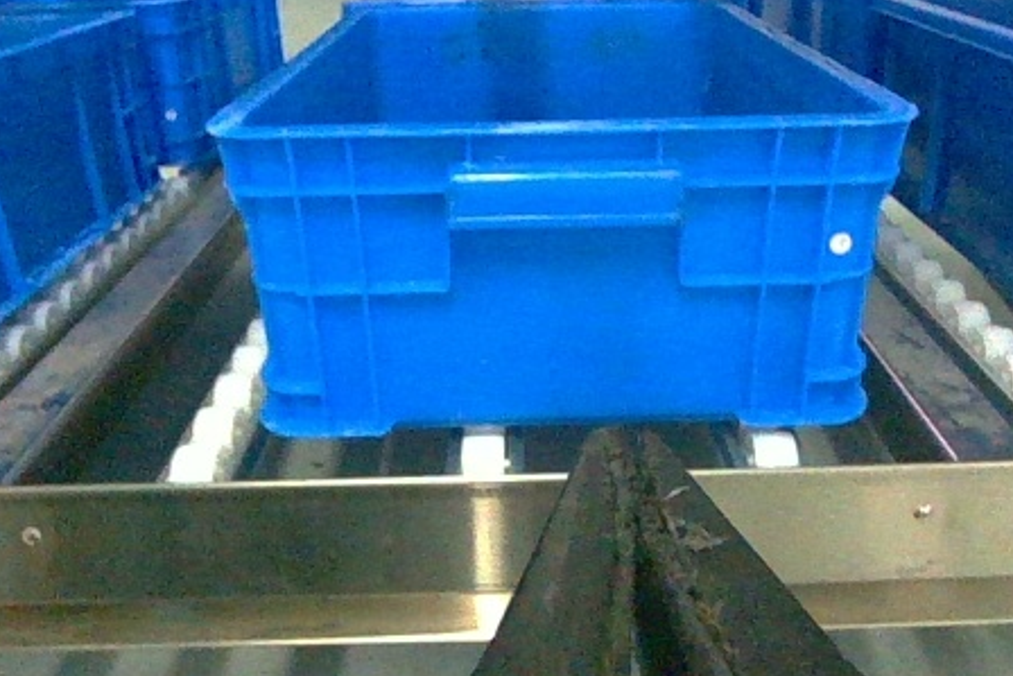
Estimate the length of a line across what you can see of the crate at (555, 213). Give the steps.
Actual span: about 29.2 cm
Endpoints: (247, 222), (878, 205)
Span in the image = sqrt((878 - 247)^2 + (222 - 205)^2) = 631 px
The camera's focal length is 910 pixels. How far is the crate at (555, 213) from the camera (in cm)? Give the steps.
Distance = focal length * actual span / span in the image = 910 * 29.2 / 631 = 42.1 cm
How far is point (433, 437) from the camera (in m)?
0.493
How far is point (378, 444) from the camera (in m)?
0.504
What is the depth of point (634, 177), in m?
0.397
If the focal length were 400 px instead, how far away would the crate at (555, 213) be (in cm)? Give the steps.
Distance = focal length * actual span / span in the image = 400 * 29.2 / 631 = 18.5 cm
